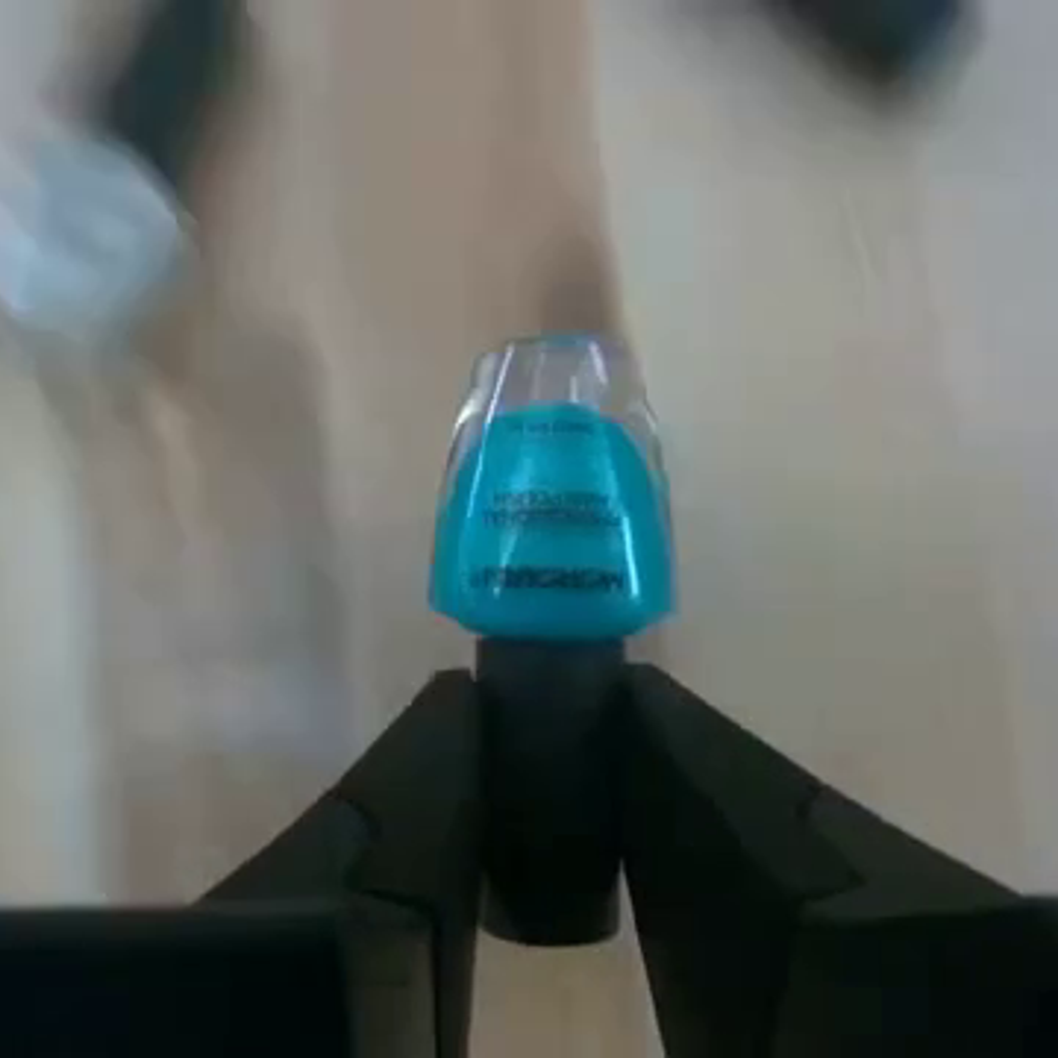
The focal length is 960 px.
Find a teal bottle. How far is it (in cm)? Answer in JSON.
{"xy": [551, 527], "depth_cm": 9.5}
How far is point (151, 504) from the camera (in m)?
0.137
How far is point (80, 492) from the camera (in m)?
0.137
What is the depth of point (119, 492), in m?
0.137
